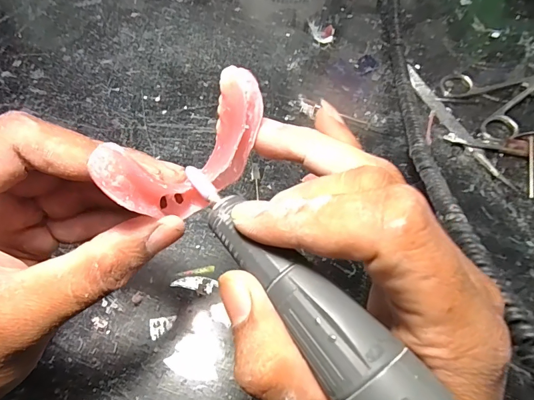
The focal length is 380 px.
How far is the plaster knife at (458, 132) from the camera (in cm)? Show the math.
Edges: (407, 66), (517, 192)
Real span across the view: about 13.0 cm
Span in the image = sqrt((517 - 407)^2 + (192 - 66)^2) = 167 px
Depth = focal length * real span / span in the image = 380 * 13.0 / 167 = 29.6 cm
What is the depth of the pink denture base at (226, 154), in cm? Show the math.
Edges: (94, 184), (258, 84)
Real span across the view: about 7.1 cm
Span in the image = sqrt((258 - 94)^2 + (184 - 84)^2) = 192 px
Depth = focal length * real span / span in the image = 380 * 7.1 / 192 = 14.1 cm
